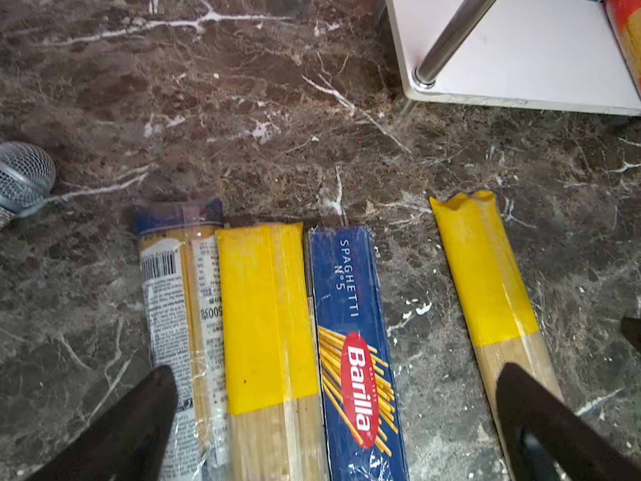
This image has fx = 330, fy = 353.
Input: Between the glittery microphone and the image centre, which has the larger pixel x-coordinate, the object or the centre?
A: the object
B: the centre
Output: B
Input: Which way should the glittery microphone slide to get closer to the centre of the photo, left or right?
A: left
B: right
Output: B
